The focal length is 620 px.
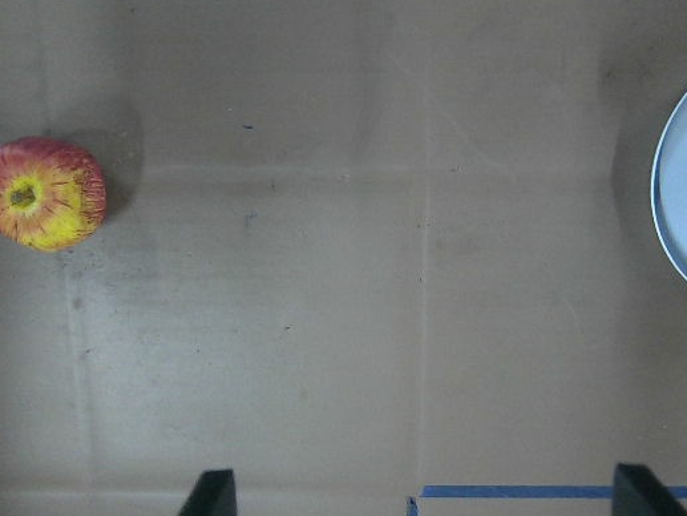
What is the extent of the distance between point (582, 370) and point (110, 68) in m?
0.387

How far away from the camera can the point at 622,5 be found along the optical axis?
390 millimetres

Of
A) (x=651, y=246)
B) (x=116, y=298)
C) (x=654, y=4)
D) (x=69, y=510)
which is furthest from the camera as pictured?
(x=69, y=510)

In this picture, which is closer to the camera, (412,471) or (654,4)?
(654,4)

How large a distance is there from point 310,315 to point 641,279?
0.235 metres

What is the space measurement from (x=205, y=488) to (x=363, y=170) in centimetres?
30.6

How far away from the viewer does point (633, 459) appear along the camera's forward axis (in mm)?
452

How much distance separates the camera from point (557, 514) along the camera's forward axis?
464 mm

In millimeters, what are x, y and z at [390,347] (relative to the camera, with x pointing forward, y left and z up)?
(443, -34, -65)

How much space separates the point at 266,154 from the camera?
0.420m

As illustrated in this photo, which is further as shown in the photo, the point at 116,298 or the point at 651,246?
the point at 116,298

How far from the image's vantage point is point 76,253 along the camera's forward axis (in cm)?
44.1

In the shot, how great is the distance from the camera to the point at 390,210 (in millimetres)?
423

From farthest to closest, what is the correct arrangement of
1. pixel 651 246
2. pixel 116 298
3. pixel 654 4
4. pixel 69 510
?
pixel 69 510 → pixel 116 298 → pixel 651 246 → pixel 654 4

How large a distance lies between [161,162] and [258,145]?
0.221 ft

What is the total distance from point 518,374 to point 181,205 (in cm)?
26.8

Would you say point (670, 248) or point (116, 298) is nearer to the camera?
point (670, 248)

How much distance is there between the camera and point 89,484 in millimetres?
477

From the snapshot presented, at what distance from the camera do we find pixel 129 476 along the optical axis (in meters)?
0.474

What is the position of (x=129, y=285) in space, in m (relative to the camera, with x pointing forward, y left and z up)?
(0.444, 0.151, -0.019)

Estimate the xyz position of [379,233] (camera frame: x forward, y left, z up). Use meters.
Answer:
(0.427, -0.025, 0.017)

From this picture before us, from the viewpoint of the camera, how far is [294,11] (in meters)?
0.401

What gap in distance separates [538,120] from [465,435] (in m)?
0.232
